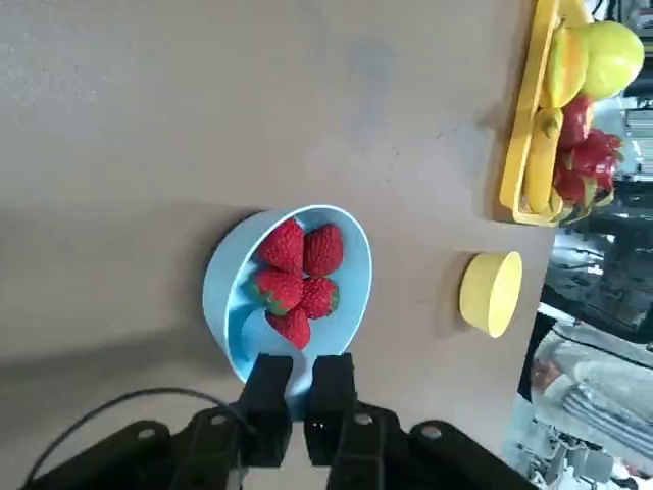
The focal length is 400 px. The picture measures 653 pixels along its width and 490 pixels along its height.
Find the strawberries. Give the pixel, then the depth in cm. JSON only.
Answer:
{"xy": [296, 280], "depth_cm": 24.6}

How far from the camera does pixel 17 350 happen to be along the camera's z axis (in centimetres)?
17.6

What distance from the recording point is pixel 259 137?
0.812 ft

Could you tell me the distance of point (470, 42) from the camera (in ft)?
1.380

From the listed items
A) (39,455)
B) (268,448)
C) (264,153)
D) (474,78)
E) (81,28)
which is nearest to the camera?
(268,448)

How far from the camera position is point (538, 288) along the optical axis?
0.833 meters

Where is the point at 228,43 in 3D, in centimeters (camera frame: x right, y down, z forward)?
(-5.7, -11.5, 22.0)

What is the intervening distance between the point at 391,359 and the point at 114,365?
0.292 m

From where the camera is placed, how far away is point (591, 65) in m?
0.544

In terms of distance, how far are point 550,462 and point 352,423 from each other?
5.162 metres

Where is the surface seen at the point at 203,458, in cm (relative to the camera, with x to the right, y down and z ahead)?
(-2.8, 4.6, 8.6)

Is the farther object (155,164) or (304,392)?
(155,164)

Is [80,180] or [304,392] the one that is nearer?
[304,392]

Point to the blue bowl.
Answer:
(236, 296)

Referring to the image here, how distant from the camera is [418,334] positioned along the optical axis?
46.6 cm

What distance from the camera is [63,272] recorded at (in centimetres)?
18.3

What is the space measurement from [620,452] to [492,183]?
41.87 inches

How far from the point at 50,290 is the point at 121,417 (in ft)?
0.276

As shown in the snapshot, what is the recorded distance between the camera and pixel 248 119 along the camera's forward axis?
9.42 inches
